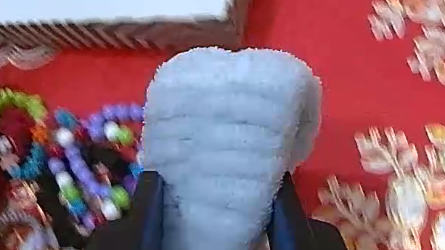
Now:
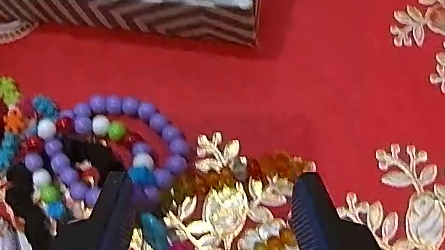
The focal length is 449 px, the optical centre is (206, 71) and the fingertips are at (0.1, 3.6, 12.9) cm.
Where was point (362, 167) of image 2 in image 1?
[342, 153]
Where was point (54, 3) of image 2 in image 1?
[68, 31]
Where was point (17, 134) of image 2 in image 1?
[43, 144]
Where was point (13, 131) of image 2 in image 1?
[40, 142]
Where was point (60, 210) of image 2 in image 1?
[81, 206]
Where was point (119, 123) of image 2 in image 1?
[127, 128]
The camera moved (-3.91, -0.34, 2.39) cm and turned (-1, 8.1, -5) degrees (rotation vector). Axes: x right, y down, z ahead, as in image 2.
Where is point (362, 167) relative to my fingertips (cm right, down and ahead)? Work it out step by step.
Same point in image 1: (342, 153)
Lens distortion: large, but it mostly cancels out here
Corrected for the turn = (342, 153) rotated by (1, -8.1, 5) degrees = (268, 151)
Disparity in x = 268 - 362 = -94 px
Pixels from centre = 268 - 206 = 62 px
Depth = (focal length * move right - pixels from centre * move ahead) / disparity = (449 * (-3.91) - 62 * 2.39) / (-94) = (-1755.59 - 148.18) / (-94) = -1903.77 / (-94) = 20.3 cm
Right of the camera ≈ 7.5 cm
Down from the camera ≈ 4.6 cm
Offset = (right, down, depth) - fingertips = (7.5, 4.6, 20.3) - (0.1, 3.6, 12.9) = (7.4, 1.0, 7.4) cm
If I closed now, would that point be between the fingertips? no
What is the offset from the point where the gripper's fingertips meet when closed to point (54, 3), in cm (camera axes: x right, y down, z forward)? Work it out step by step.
Same point in image 1: (68, 31)
Lens distortion: small
Corrected for the turn = (68, 31) rotated by (1, -8.1, 5) degrees = (-1, 5)
Disparity in x = -1 - 54 = -55 px
Pixels from centre = -1 - 206 = -207 px
Depth = (focal length * move right - pixels from centre * move ahead) / disparity = (449 * (-3.91) - (-207) * 2.39) / (-55) = (-1755.59 - (-494.73)) / (-55) = -1260.86 / (-55) = 22.9 cm
Right of the camera ≈ -8.2 cm
Down from the camera ≈ -3.6 cm
Offset = (right, down, depth) - fingertips = (-8.2, -3.6, 22.9) - (0.1, 3.6, 12.9) = (-8.3, -7.2, 10.0) cm
If I closed now, would that point be between the fingertips? no
